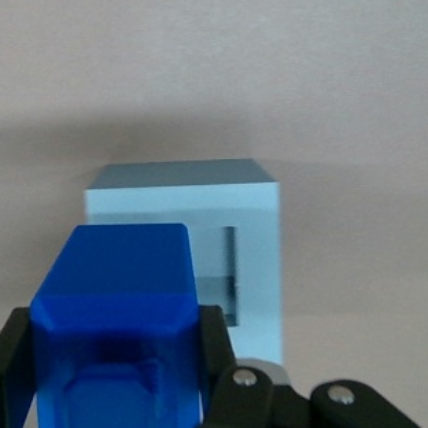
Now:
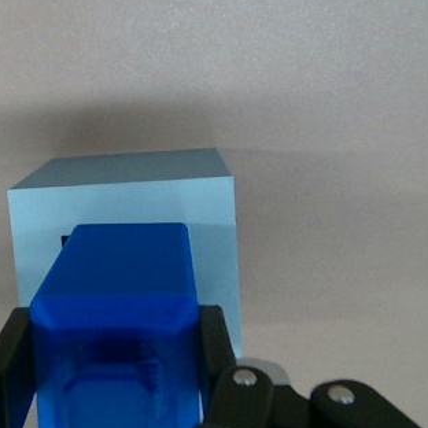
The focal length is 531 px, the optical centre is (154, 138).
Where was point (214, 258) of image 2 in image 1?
[260, 251]
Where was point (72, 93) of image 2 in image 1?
[126, 108]
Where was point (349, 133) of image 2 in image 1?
[369, 148]
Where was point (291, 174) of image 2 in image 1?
[318, 183]
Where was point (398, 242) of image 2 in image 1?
[412, 245]
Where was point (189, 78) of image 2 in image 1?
[230, 97]
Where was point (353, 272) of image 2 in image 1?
[371, 272]
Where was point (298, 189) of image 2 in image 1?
[324, 197]
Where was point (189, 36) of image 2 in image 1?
[231, 60]
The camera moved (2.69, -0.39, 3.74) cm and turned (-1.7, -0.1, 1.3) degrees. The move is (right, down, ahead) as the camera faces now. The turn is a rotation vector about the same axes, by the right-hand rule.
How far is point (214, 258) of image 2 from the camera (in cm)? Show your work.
Match in image 1: (260, 251)
Lens distortion: small
Corrected for the turn = (260, 251) rotated by (1.7, 0.1, -1.3) degrees = (263, 232)
Shift in x = 263 − 214 = 49 px
Pixels from centre = 263 − 154 = 109 px
Depth = (focal length × move right − pixels from centre × move ahead) / shift = (531 × 2.69 − 109 × 3.74) / 49 = (1428.39 − 407.66) / 49 = 1020.73 / 49 = 20.8 cm
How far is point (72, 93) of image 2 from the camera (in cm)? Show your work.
Match in image 1: (126, 108)
Lens distortion: small
Corrected for the turn = (126, 108) rotated by (1.7, 0.1, -1.3) degrees = (126, 93)
Shift in x = 126 − 72 = 54 px
Pixels from centre = 126 − 154 = -28 px
Depth = (focal length × move right − pixels from centre × move ahead) / shift = (531 × 2.69 − (-28) × 3.74) / 54 = (1428.39 − (-104.72)) / 54 = 1533.11 / 54 = 28.4 cm
